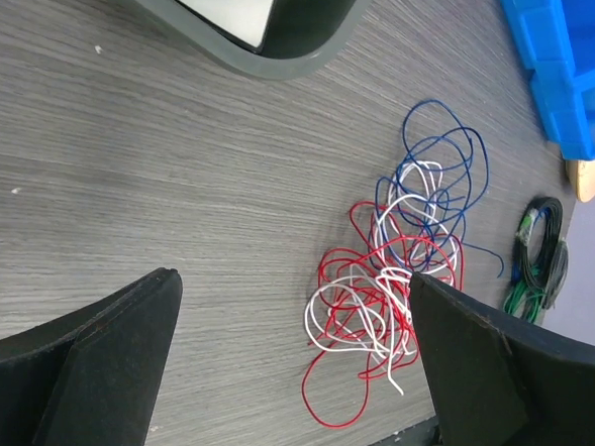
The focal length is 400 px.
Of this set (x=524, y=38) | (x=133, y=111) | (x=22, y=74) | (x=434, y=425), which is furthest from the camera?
(x=434, y=425)

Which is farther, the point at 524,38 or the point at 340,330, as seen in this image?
the point at 524,38

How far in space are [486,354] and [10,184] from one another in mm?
190

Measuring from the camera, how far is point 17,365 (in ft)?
0.209

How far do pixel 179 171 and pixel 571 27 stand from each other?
488 mm

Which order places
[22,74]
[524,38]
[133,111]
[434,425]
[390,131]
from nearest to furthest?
[22,74] → [133,111] → [390,131] → [524,38] → [434,425]

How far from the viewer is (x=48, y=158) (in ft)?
0.580

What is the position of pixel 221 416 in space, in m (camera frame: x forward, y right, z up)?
(0.271, -0.052, -0.133)

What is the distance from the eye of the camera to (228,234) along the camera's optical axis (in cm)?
24.6

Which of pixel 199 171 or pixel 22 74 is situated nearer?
pixel 22 74

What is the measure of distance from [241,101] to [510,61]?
36.1 cm

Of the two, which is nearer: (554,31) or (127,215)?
(127,215)

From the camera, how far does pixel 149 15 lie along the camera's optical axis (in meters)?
0.138

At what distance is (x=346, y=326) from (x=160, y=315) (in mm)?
238

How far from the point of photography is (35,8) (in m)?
0.164

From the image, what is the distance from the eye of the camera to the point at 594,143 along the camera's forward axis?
0.523 m

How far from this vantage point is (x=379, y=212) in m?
0.338

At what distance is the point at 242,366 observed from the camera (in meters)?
0.274

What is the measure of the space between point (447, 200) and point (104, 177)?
0.330 m

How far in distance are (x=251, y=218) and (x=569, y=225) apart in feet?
2.337

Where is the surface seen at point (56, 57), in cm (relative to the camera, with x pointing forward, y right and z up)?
(17.1, -10.4, 7.2)

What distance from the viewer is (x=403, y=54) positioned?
319mm

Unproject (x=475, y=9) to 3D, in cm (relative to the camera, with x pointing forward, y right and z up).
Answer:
(37.3, 16.9, 20.3)
